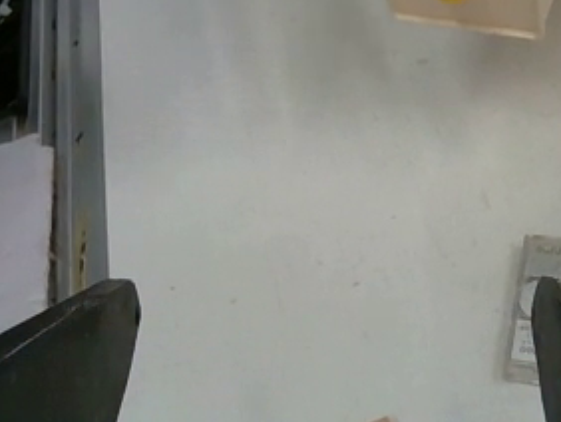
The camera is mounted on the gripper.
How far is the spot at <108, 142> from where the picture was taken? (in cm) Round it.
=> It's about 50cm away.
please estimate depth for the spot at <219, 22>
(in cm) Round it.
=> That's 52cm.
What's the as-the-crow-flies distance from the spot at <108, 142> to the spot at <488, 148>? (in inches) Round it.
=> approx 9in
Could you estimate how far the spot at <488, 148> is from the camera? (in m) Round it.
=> 0.41m, roughly.
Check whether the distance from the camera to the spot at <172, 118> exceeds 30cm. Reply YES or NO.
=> YES
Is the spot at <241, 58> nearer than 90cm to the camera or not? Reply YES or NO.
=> YES
